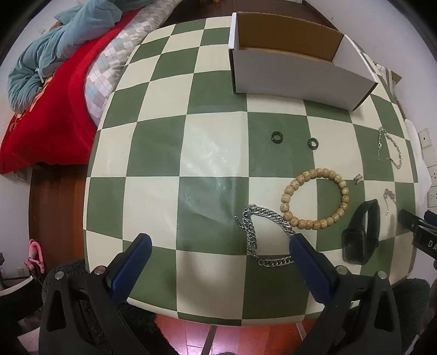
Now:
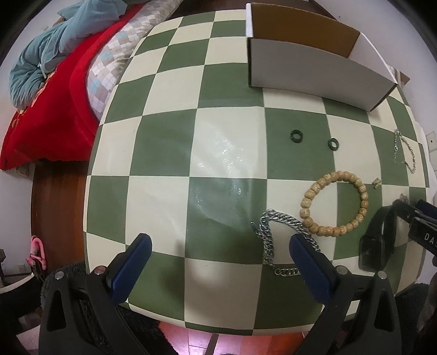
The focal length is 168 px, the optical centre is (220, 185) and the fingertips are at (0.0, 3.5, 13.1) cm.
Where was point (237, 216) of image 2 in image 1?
[222, 211]
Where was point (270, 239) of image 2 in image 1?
[252, 231]
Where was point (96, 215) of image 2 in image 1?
[96, 214]
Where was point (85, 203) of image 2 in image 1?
[85, 203]
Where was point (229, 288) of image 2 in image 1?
[217, 279]
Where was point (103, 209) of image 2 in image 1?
[103, 208]
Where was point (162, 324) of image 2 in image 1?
[158, 317]
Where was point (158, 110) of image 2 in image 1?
[151, 116]
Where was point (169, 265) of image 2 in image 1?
[161, 257]
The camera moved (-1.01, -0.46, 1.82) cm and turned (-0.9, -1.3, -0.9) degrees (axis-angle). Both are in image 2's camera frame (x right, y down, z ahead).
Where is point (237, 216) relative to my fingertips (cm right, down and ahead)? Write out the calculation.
In image 1: (222, 211)
Lens distortion: small
Without the rotation = (222, 211) rotated by (0.9, 1.3, 0.9) degrees = (225, 208)
Parallax in x = 225 - 237 = -12 px
Pixels from centre = 225 - 220 = 5 px
Depth = (focal length * move right - pixels from centre * move ahead) / parallax = (168 * (-1.01) - 5 * 1.82) / (-12) = (-169.68 - 9.1) / (-12) = -178.78 / (-12) = 14.9 cm
Right of the camera = (x - centre x) * depth / focal length = (237 - 220) * 14.9 / 168 = 1.5 cm
Down from the camera = (y - centre y) * depth / focal length = (216 - 185) * 14.9 / 168 = 2.7 cm
Offset = (right, down, depth) - fingertips = (1.5, 2.7, 14.9) - (0.0, 3.5, 13.1) = (1.5, -0.8, 1.8) cm
Would closing now pinch that exact spot? no
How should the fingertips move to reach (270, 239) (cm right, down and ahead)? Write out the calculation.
In image 1: (252, 231)
Lens distortion: too large to triangulate
Depth by eye ~ 14.3 cm
Right of the camera ~ 4.6 cm
Down from the camera ~ 4.9 cm
Offset = (right, down, depth) - fingertips = (4.6, 4.9, 14.3) - (0.0, 3.5, 13.1) = (4.6, 1.4, 1.2) cm
Would closing now pinch that exact spot? maybe
